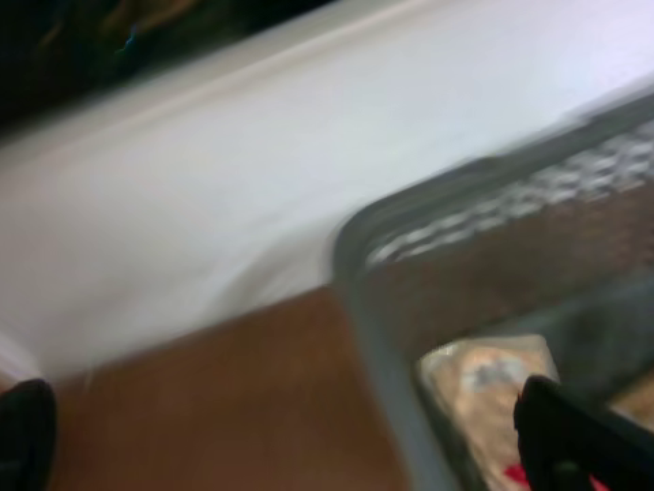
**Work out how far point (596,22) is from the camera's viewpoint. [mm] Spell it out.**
five hundred thirty-six millimetres

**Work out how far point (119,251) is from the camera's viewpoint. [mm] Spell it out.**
six hundred nine millimetres

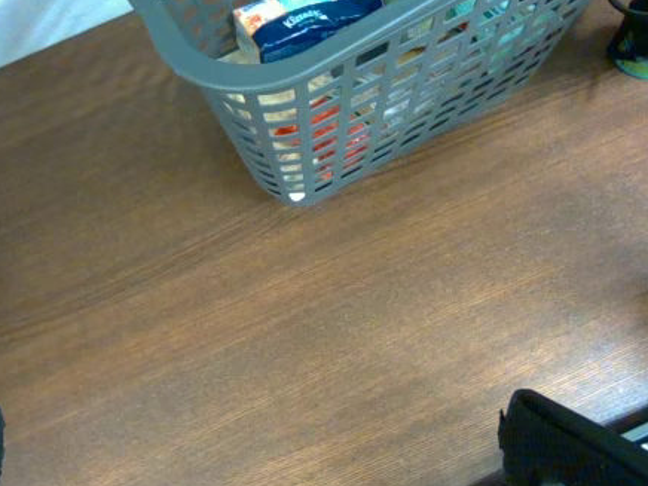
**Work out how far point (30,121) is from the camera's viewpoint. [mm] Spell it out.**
six hundred fourteen millimetres

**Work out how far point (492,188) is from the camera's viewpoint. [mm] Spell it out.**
five hundred fifty-eight millimetres

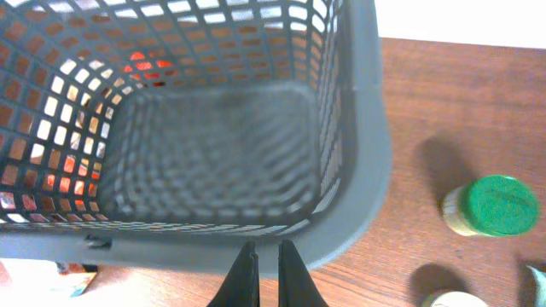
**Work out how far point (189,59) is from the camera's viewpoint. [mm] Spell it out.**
four hundred sixteen millimetres

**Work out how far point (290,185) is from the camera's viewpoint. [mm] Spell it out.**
four hundred eight millimetres

